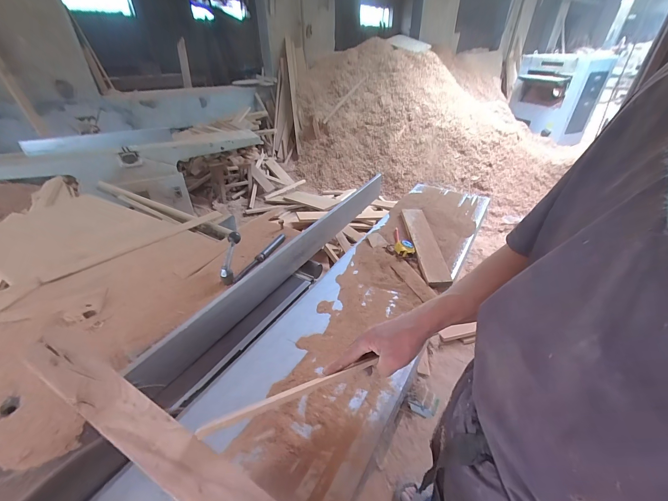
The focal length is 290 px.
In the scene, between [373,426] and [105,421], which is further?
[373,426]

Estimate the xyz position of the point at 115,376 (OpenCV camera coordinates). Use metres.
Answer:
(-0.310, 0.179, 0.417)

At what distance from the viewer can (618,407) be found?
0.601 ft

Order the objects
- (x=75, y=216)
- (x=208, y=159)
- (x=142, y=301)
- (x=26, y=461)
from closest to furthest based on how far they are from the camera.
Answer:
1. (x=26, y=461)
2. (x=142, y=301)
3. (x=75, y=216)
4. (x=208, y=159)

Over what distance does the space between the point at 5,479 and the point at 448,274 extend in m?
0.908

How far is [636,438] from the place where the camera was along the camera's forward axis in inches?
6.77

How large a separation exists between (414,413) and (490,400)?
0.694 m

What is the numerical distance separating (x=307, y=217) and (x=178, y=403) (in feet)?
5.624

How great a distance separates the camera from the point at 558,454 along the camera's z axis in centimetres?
22.8

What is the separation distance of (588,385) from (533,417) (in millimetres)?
70

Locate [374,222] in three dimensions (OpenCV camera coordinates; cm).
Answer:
(31.5, -22.0, 228.8)

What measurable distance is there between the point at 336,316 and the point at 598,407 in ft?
1.723

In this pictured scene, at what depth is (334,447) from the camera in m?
0.461

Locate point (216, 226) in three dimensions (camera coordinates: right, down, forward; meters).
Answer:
(-0.430, -0.086, 1.079)

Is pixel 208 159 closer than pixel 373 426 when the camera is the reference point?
No

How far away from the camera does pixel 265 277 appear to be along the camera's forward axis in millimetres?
706

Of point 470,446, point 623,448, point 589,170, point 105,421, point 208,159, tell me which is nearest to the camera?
point 623,448

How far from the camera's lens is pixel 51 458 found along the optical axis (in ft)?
1.465

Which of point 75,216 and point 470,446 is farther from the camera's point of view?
point 75,216

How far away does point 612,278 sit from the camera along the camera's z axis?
0.195 metres

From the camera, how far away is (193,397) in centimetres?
53.3

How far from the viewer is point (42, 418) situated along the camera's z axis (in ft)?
1.623

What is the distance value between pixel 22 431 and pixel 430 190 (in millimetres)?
1314
